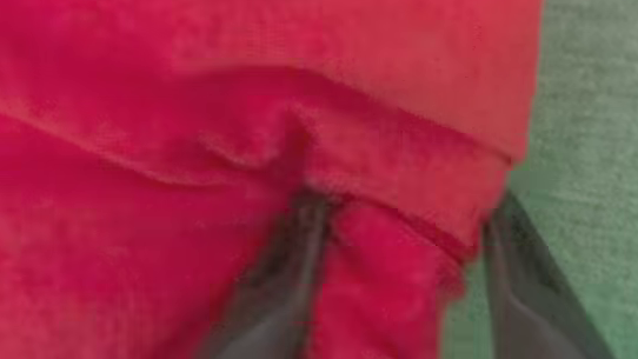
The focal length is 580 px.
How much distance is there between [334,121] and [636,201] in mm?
46

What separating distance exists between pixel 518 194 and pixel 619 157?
1.6cm

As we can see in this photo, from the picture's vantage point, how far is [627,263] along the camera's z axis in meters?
0.09

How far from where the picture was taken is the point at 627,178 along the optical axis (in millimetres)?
82

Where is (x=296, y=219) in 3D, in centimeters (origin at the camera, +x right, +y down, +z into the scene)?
(-0.3, 0.6, 8.7)

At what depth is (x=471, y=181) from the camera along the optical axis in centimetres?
8.0

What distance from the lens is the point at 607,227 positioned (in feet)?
0.28

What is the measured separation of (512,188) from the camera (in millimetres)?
85

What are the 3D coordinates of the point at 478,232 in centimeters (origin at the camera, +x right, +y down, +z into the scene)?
(2.3, 0.8, 8.3)

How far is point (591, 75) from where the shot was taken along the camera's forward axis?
79mm

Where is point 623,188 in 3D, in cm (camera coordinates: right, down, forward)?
(4.5, 0.2, 8.2)

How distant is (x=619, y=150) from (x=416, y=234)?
3.3 centimetres

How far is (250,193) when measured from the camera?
0.298 feet

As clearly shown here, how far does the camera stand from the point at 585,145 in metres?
0.08

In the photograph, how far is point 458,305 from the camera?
0.304 ft
